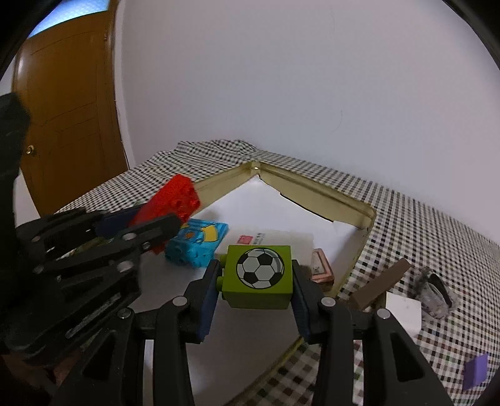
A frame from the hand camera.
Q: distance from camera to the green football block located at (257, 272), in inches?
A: Somewhere near 4.0 in.
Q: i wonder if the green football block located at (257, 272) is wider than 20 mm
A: yes
